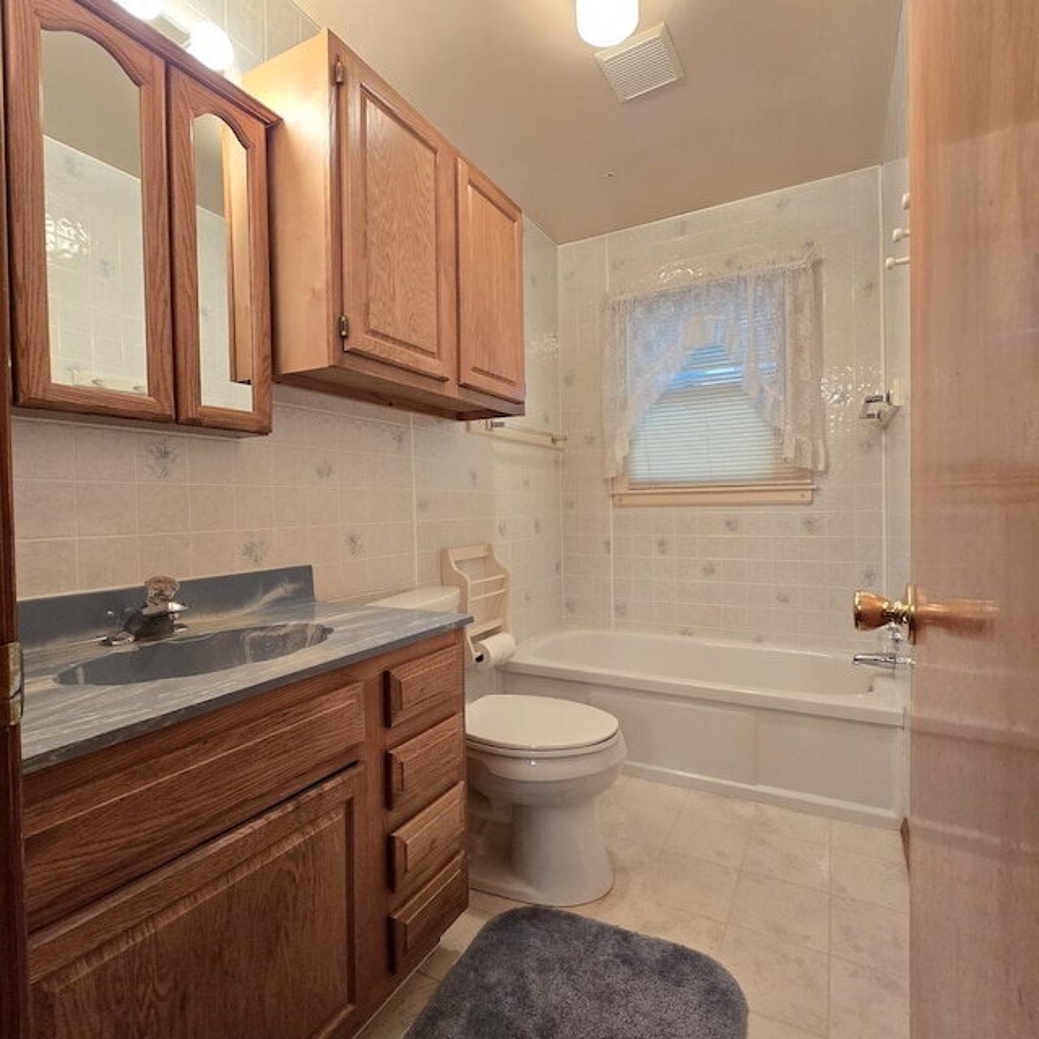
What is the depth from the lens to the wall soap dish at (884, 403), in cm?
225.6
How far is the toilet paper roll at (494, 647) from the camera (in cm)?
210.7
